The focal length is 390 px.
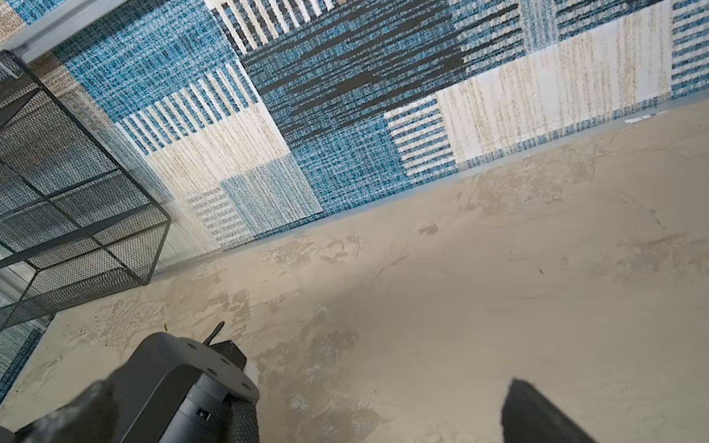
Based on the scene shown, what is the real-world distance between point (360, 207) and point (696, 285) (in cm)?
36.2

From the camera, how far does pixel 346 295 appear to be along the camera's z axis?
1.604 feet

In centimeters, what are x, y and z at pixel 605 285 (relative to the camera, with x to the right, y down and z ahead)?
(22.1, 5.1, 38.8)

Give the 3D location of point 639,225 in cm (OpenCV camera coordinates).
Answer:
(26.7, 0.1, 41.2)

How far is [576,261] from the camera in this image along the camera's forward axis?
0.412m

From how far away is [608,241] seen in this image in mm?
413

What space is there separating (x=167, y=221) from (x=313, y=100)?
30.6cm

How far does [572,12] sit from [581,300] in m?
0.294

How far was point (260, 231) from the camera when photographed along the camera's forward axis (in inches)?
25.79

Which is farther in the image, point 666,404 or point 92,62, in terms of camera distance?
point 92,62

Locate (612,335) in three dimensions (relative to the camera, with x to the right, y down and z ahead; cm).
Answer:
(20.8, 8.5, 36.0)

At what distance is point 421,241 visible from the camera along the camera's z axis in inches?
19.63

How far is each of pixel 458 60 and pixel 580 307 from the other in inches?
11.15

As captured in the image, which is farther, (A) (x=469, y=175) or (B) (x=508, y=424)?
(A) (x=469, y=175)

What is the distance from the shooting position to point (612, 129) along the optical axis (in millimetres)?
515

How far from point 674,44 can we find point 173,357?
0.591 meters

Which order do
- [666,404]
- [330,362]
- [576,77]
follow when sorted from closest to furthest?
[666,404] → [330,362] → [576,77]

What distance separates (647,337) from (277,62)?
44.4cm

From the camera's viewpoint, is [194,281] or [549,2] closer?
[549,2]

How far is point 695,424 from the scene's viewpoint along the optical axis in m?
0.308

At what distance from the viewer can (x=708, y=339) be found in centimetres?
33.6

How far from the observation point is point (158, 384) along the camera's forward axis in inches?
7.20

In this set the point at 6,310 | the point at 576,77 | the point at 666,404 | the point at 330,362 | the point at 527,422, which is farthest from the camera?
the point at 6,310
